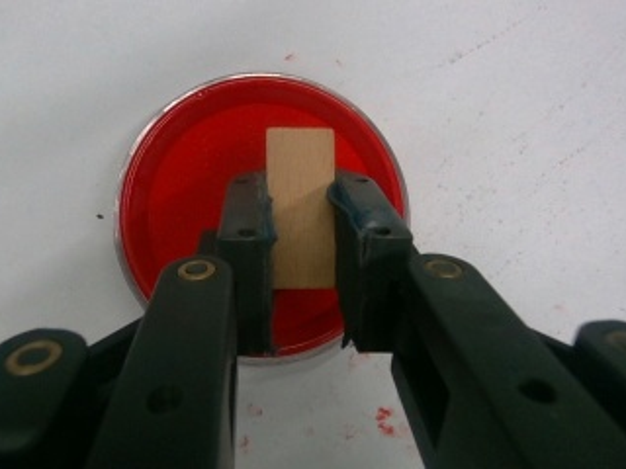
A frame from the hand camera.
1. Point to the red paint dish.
175,196
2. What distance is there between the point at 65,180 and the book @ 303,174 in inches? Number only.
not visible
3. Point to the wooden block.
300,206
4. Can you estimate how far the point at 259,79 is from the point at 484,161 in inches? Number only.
2.9
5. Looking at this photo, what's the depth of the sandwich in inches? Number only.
no sandwich in this image
